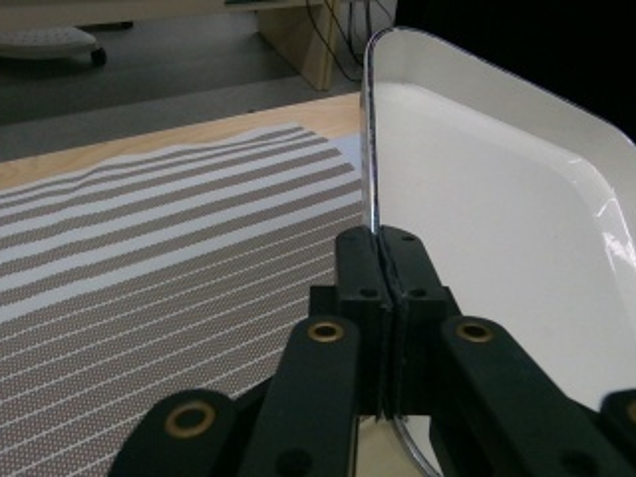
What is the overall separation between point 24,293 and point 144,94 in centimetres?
142.2

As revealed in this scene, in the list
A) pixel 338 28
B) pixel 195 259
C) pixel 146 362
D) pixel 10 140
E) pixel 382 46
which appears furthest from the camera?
pixel 338 28

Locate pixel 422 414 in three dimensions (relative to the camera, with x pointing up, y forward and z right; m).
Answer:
(-0.033, 0.080, 0.020)

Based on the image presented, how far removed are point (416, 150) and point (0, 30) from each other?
4.305 feet

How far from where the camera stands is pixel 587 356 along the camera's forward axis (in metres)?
0.17

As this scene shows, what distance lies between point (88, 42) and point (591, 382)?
181.9 cm

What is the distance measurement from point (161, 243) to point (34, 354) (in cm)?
9.9

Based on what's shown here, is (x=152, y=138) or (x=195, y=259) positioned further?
(x=152, y=138)

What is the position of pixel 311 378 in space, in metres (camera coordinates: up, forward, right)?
(-0.020, 0.061, -0.001)

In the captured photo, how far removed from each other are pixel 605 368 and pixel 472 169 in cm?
9.9

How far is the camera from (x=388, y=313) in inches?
3.10

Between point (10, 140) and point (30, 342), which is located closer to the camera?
point (30, 342)

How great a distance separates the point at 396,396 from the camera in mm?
80

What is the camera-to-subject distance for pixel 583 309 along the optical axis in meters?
0.18

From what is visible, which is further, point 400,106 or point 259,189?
point 259,189

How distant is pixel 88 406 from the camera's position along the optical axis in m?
0.23

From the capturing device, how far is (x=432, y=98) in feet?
0.70

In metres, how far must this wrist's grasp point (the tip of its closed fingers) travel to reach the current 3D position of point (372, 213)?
0.02

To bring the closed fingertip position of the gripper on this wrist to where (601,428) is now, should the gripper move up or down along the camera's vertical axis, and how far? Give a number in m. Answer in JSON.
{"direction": "down", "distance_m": 0.018}

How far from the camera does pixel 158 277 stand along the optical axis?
0.28 meters

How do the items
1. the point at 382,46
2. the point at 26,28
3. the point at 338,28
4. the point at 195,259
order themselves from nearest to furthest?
the point at 382,46 < the point at 195,259 < the point at 26,28 < the point at 338,28

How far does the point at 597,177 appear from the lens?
22.1 cm

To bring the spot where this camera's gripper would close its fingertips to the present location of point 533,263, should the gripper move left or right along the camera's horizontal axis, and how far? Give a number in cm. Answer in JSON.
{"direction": "right", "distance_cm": 8.0}

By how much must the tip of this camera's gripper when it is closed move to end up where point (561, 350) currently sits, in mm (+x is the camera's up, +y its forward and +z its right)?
(-36, 51, 82)

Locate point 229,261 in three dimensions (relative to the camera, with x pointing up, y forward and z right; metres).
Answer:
(-0.016, 0.298, -0.060)

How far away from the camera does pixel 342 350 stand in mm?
67

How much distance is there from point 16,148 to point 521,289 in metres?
1.47
